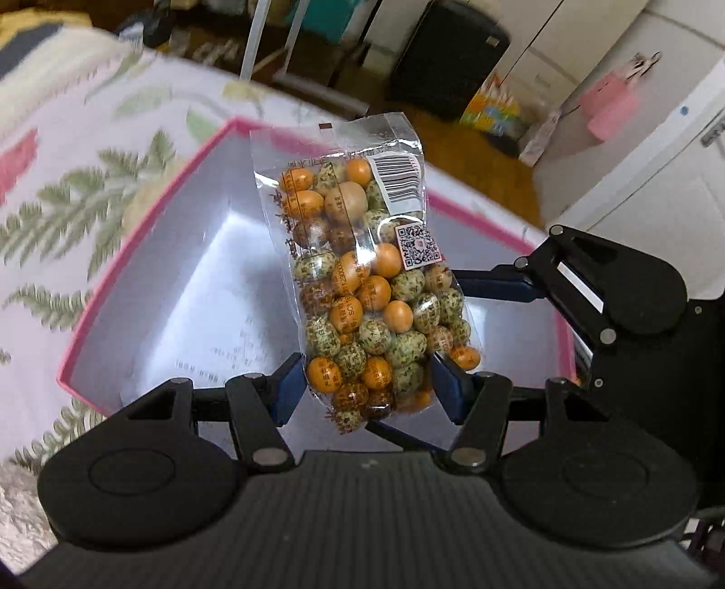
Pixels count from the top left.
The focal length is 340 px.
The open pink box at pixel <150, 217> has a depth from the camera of 0.152 m.
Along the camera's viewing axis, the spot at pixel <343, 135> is 0.176 m out.
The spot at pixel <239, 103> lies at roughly 0.366 m from the camera.
